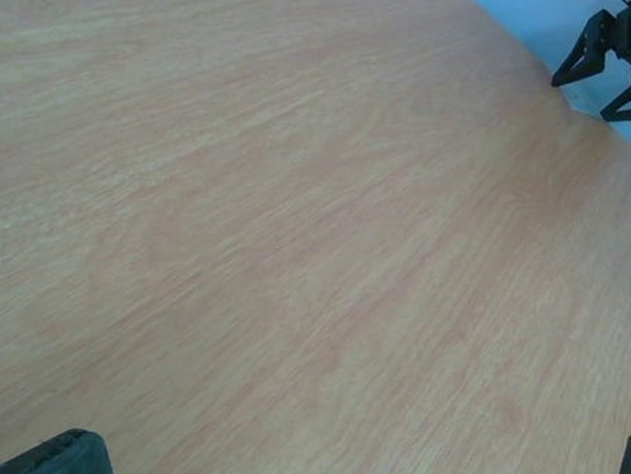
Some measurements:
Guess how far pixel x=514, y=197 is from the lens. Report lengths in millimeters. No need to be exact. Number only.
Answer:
451
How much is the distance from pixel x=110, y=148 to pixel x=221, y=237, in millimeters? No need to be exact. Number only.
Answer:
78
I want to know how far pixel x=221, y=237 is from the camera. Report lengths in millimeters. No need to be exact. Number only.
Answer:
307
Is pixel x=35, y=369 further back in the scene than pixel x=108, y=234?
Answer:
Nope.
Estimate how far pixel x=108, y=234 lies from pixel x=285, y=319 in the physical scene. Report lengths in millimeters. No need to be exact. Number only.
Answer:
98
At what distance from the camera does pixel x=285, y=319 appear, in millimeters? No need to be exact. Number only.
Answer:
291
